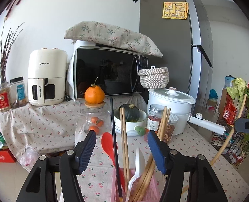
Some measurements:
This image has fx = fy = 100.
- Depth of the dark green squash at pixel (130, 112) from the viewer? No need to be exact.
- 0.41 metres
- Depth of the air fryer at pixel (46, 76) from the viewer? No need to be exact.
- 0.37 metres
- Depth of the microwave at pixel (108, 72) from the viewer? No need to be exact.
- 0.51 metres
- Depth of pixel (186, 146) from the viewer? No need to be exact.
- 0.34 metres
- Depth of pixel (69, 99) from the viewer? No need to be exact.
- 0.51 metres
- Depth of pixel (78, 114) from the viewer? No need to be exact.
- 0.51 metres
